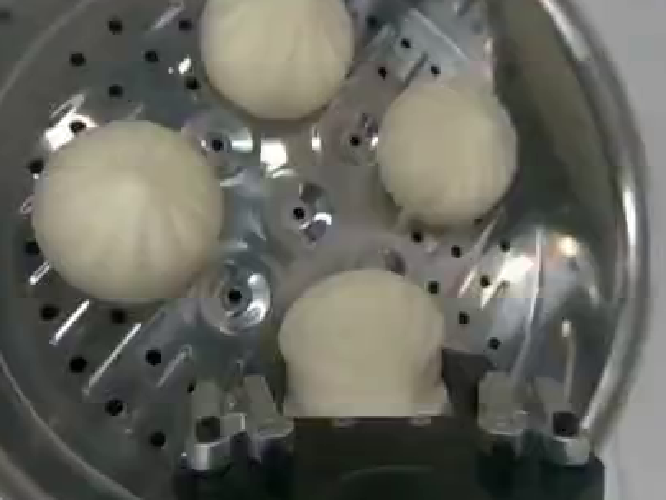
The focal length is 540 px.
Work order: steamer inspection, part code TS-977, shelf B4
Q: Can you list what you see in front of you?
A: Four pale, pleated buns sit in a shiny, perforated metal steamer, with a dark gripper at the bottom edge.
Q: Say whether the perforated tray at pixel x=142, y=341 is located less than 10 centimeters from the camera that shot this. Format: JSON
A: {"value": false}
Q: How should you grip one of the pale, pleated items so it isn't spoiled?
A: Gently, without squashing it
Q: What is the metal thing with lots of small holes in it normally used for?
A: Steaming food
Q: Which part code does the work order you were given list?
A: TS-977
